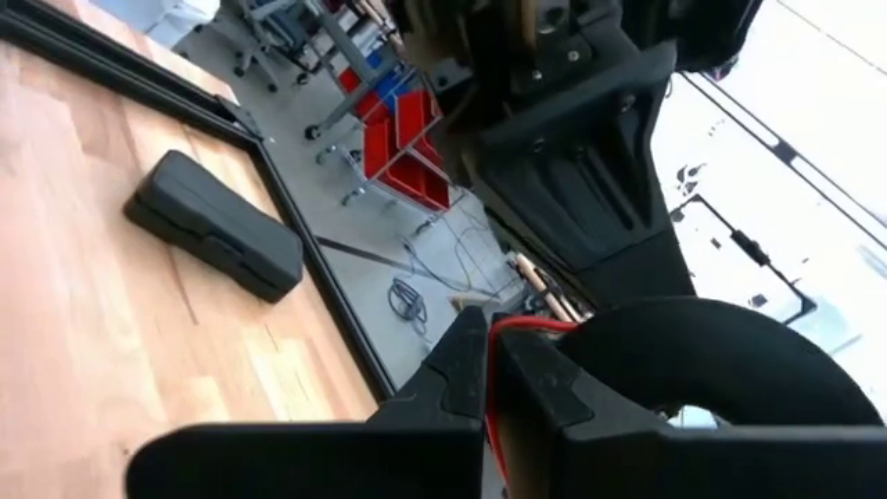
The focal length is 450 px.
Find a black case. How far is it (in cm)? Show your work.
Position in the image: (183, 205)
Endpoints: (144, 178), (298, 281)
Size in the image = √((298 - 144)² + (281 - 178)²) = 185 px
True size ≈ 15.5 cm
Depth = focal length × true size / size in the image = 450 × 15.5 / 185 = 37.7 cm
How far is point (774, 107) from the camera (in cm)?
310.8
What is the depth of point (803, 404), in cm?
8.9
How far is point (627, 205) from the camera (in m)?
0.124
